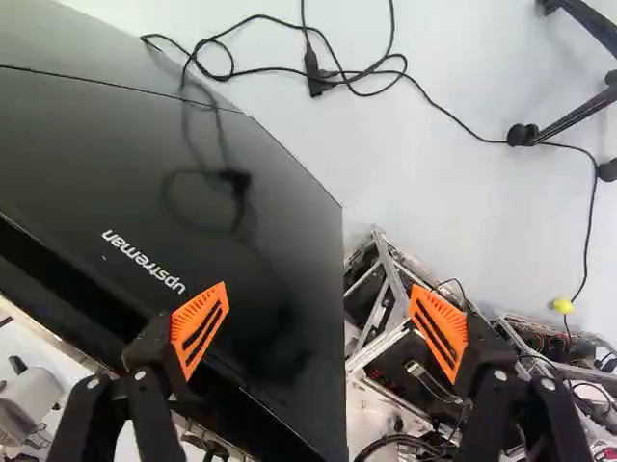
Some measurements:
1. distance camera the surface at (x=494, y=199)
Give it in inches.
34.0
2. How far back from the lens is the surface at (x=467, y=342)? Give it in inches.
4.7
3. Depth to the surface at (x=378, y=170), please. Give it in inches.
33.6
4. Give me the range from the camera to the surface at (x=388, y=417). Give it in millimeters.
493
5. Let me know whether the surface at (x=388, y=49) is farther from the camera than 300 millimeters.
yes
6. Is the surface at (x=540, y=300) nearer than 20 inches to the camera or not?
no
